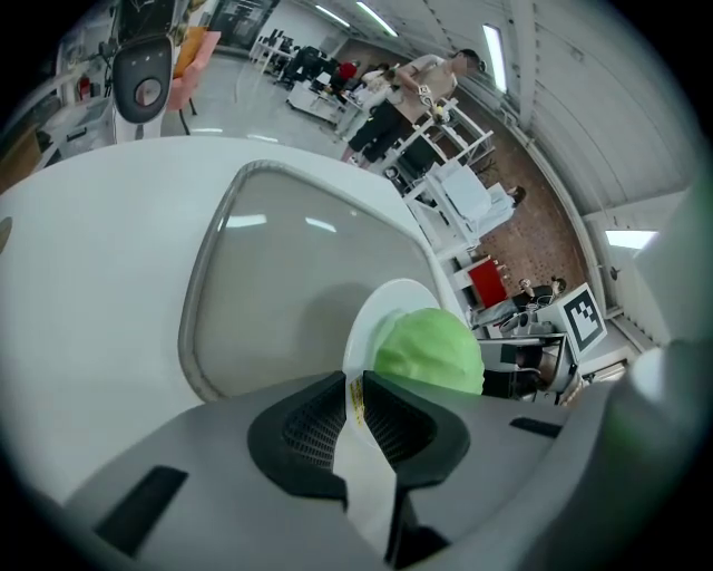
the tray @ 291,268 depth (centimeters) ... 15
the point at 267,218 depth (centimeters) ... 15
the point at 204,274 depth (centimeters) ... 10
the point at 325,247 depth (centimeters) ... 18
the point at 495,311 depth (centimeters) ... 261
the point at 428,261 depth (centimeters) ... 35
